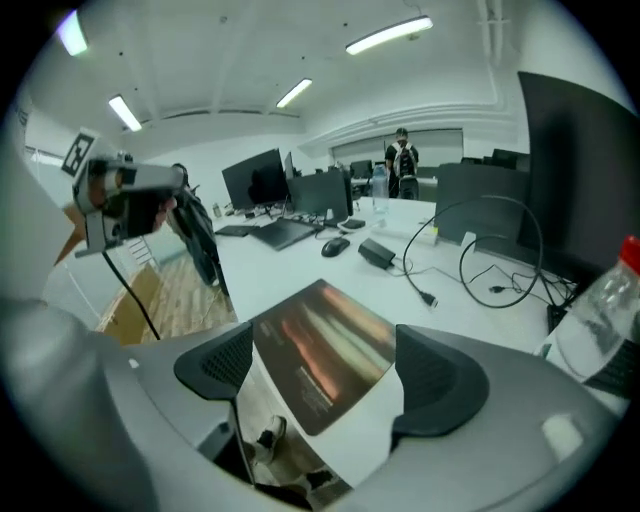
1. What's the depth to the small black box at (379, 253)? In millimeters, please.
I'd estimate 357 mm.
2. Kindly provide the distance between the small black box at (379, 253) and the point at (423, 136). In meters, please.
It comes to 3.544 m.
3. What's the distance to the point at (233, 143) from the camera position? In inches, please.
About 120.4 in.
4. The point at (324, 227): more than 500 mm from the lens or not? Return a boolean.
true
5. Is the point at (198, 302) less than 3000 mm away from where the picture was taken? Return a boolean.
true
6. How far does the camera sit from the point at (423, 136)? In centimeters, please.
222.1 cm from the camera.
